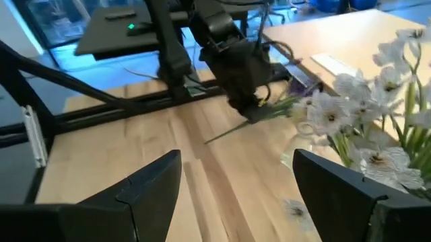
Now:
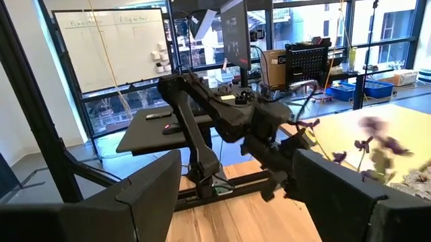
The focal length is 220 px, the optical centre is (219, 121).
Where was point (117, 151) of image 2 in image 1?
[76, 54]
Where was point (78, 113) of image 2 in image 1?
[21, 16]
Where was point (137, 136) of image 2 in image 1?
[96, 38]
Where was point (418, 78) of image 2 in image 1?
out of view
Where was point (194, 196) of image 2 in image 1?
[166, 98]
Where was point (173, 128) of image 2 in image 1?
[138, 29]
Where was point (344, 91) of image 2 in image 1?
[328, 1]
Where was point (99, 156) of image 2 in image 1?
[61, 70]
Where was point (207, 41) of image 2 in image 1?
out of view
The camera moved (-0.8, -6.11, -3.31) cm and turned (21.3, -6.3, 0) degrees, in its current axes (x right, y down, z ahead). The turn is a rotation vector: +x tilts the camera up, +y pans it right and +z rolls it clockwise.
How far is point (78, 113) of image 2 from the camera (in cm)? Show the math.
Same point in image 1: (21, 16)
Lens distortion: small
Corrected for the turn = (21, 16) rotated by (-21.3, 6.3, 0) degrees = (76, 109)
Shift in y = 109 - 113 = -4 px, too small to triangulate
Depth ≈ 306.5 cm
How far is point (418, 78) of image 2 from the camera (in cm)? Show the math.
Same point in image 1: out of view, so can't triangulate
Depth ≈ 462.2 cm
